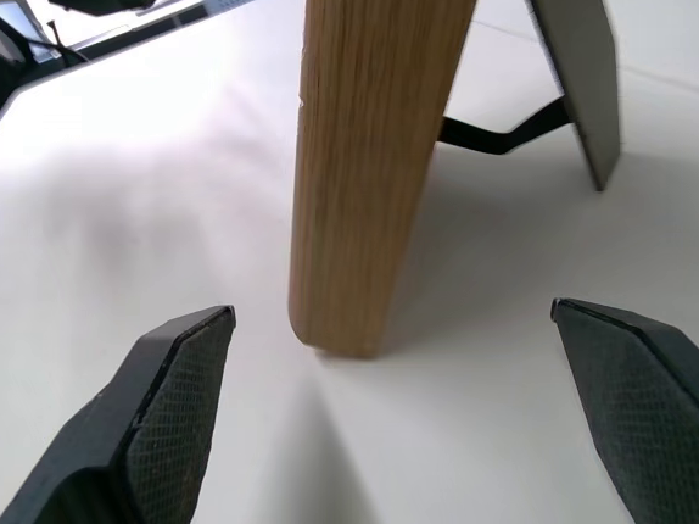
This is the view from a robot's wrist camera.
- depth reading for the point at [322, 355]: 14 cm
- the point at [80, 250] camera range: 23 cm
- distance from camera to the point at [380, 300]: 12 cm
- the point at [667, 480] distance to camera: 7 cm
- which nearer the point at [449, 43] or the point at [83, 7]: the point at [449, 43]
